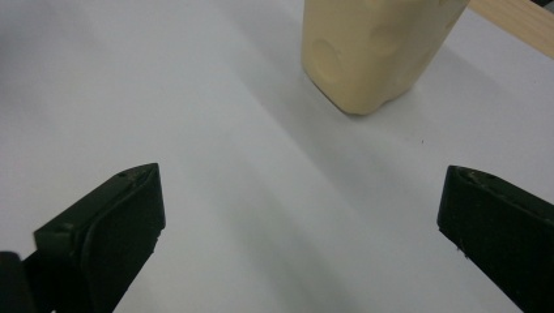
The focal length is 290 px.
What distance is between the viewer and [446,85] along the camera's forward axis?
24.5cm

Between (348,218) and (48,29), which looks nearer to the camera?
(348,218)

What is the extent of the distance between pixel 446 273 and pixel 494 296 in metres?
0.03

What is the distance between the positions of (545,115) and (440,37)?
12.7 centimetres

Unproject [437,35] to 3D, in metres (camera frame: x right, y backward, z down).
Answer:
(0.101, -0.177, -0.076)

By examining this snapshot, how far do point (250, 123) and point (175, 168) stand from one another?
6.8 cm

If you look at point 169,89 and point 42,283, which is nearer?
point 42,283

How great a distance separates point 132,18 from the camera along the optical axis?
292mm

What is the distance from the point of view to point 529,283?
0.208 ft

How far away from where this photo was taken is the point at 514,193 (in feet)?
0.23

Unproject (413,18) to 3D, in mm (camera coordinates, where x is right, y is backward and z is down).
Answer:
(70, -145, -71)

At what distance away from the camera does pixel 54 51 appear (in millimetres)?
273

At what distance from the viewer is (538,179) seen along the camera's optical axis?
0.21 m

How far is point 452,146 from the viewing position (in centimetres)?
21.9

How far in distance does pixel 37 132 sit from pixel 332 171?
243 mm

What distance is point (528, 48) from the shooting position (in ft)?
0.85
